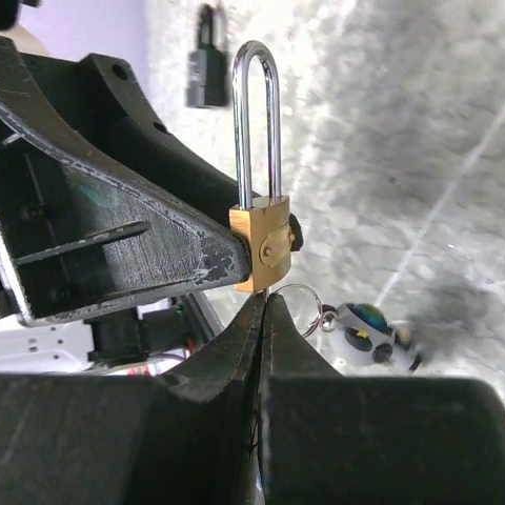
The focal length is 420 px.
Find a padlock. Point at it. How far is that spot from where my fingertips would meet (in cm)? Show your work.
Where the fingertips would meet: at (267, 301), depth ~ 14.9 cm
Padlock: at (259, 220), depth ~ 12.4 cm
Ahead = object depth - fingertip depth = 12.4 - 14.9 = -2.5 cm
Right of the fingertips ~ -0.2 cm
Down from the fingertips ~ -2.7 cm
Total distance = sqrt(ahead**2 + right**2 + down**2) = sqrt((-2.5)**2 + (-0.2)**2 + (-2.7)**2) = 3.7 cm
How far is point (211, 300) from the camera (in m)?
0.512
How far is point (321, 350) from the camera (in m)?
0.275
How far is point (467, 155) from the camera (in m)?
0.156
